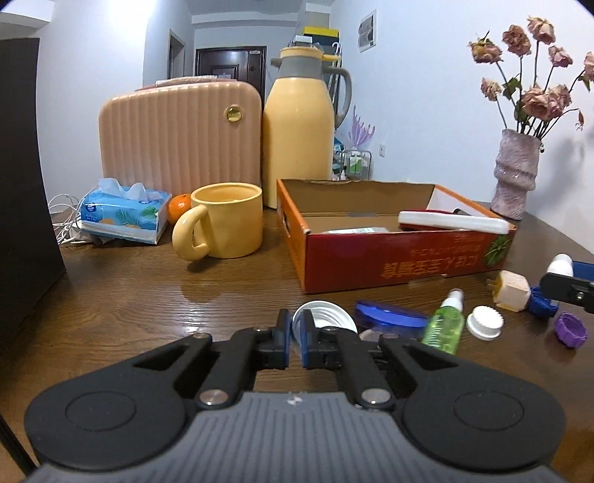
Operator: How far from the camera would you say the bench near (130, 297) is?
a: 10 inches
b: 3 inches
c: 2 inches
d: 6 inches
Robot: a
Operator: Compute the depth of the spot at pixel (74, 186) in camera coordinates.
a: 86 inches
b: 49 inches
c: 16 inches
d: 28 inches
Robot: a
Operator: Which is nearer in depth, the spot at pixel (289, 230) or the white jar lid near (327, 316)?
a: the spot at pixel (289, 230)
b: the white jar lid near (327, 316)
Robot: b
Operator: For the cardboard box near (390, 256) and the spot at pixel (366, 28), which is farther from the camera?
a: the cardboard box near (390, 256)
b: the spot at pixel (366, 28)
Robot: b
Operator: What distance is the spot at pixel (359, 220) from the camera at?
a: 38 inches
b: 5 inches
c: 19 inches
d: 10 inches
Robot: c
